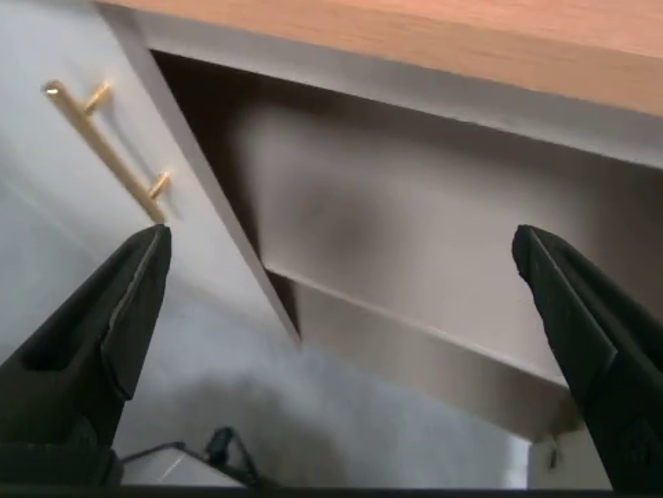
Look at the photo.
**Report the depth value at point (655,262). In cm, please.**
46.4 cm

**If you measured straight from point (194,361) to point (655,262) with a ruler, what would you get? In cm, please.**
77.3 cm

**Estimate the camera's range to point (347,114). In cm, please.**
59.1 cm

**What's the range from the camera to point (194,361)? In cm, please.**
89.7 cm

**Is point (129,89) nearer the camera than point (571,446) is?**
yes

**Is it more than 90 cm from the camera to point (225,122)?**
no

